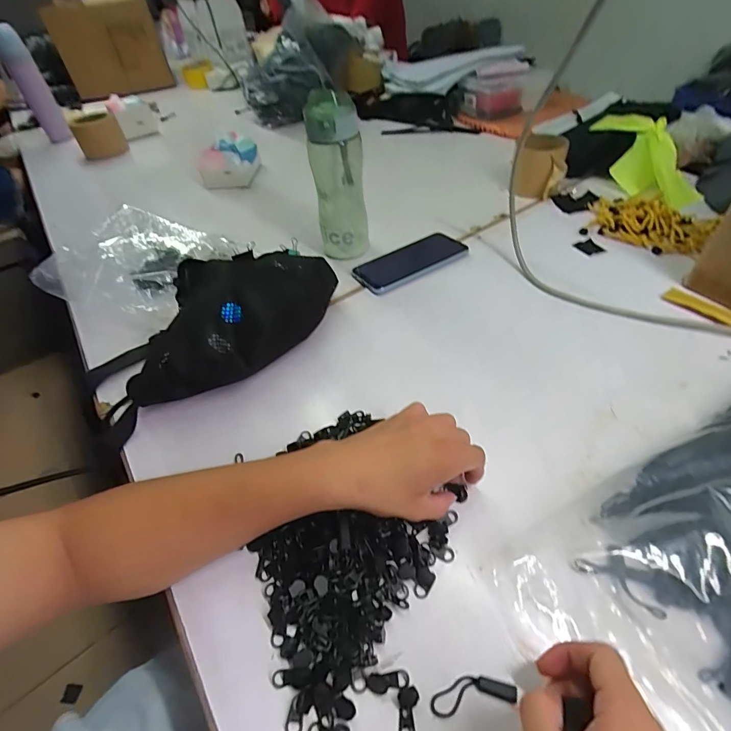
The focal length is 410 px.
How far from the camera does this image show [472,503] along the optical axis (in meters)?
0.349

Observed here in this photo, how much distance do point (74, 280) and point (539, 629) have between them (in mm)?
704

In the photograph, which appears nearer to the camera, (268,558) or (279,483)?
(279,483)

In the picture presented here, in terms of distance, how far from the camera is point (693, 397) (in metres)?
0.408

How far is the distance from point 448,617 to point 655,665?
135 millimetres

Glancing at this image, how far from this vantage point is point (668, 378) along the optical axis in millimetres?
427

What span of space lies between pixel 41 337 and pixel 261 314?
157.9 centimetres

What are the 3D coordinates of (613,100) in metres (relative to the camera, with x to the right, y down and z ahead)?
(0.569, -0.608, 0.931)

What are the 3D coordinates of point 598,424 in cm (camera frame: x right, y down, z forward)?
(23.0, 5.9, 40.0)

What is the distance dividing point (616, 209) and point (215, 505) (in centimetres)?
69.6

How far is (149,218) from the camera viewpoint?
0.660m

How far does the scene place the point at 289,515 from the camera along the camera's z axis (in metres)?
0.298

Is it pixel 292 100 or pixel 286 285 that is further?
pixel 292 100

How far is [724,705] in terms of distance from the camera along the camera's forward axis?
0.832 feet

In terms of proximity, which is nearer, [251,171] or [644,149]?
[644,149]

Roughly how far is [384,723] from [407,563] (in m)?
0.095

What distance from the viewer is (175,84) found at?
1429mm

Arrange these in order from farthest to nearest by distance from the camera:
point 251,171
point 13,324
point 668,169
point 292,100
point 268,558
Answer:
1. point 13,324
2. point 292,100
3. point 251,171
4. point 668,169
5. point 268,558

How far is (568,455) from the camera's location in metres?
0.383

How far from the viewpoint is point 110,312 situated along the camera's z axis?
564 millimetres

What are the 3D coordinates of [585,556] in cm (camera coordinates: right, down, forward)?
(17.0, 14.7, 31.3)

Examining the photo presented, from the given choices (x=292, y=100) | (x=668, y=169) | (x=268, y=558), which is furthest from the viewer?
(x=292, y=100)

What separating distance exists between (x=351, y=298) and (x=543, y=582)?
1.238ft
